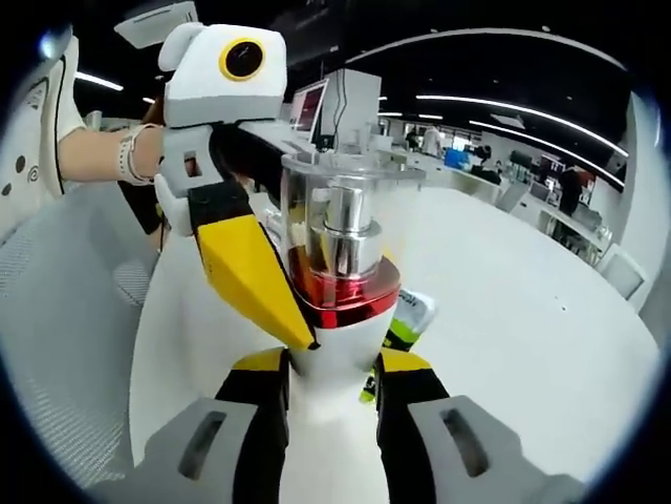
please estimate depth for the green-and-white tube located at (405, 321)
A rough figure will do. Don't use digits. Two hundred seventeen millimetres.
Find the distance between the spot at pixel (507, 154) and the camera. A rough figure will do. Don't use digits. Three thousand six hundred thirty millimetres.
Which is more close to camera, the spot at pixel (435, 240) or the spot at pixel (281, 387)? The spot at pixel (281, 387).
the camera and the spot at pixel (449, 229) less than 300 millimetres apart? Nope.
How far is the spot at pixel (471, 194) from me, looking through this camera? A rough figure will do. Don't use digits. Two thousand two hundred seventy-three millimetres.
